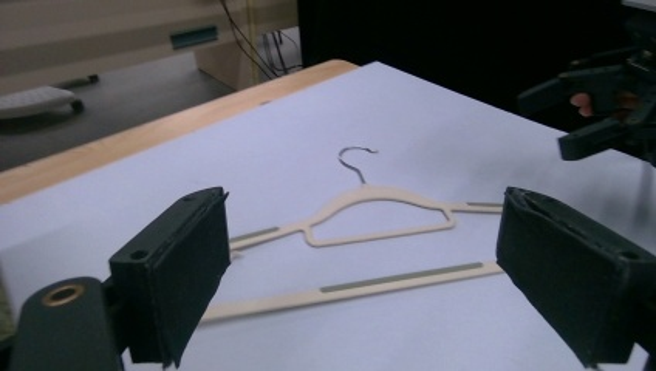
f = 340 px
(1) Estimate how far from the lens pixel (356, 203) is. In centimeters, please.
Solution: Looks like 35.8 cm.
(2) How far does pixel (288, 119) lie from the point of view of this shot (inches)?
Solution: It's roughly 19.0 in from the lens.
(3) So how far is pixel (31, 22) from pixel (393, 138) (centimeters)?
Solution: Looks like 127.4 cm.
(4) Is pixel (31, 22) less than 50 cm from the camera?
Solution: No.
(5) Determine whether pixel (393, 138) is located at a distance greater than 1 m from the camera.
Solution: No.
